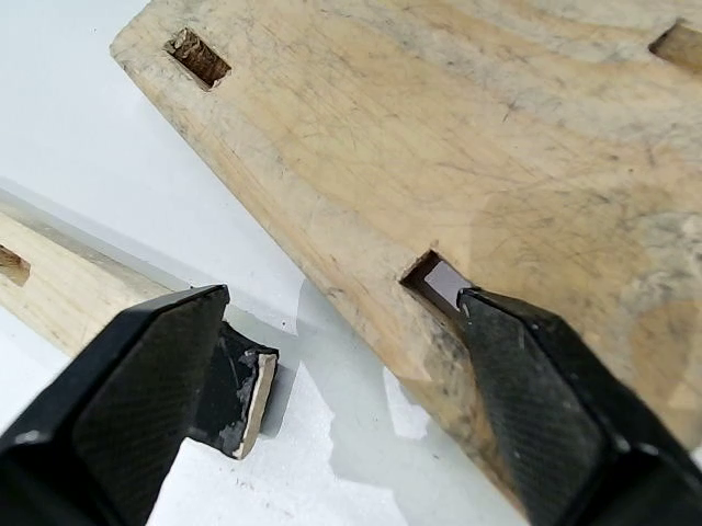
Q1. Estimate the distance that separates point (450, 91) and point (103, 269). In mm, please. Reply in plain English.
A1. The distance of point (450, 91) from point (103, 269) is about 142 millimeters.

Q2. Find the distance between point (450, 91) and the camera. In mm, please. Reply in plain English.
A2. The camera sees point (450, 91) at a depth of 106 millimeters.

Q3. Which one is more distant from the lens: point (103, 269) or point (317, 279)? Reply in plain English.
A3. Comparing point (103, 269) with point (317, 279), the object at greater depth is point (103, 269).

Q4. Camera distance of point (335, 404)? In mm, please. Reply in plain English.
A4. From the lens, point (335, 404) is about 115 millimeters away.

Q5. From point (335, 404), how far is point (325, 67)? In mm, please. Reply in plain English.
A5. A string stretched from point (335, 404) to point (325, 67) would measure 118 millimeters.

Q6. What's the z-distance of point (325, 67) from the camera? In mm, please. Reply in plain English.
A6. The z-distance from the camera to point (325, 67) is 116 millimeters.

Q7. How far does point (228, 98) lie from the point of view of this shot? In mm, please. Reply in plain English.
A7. The image puts point (228, 98) at a depth of 122 millimeters.

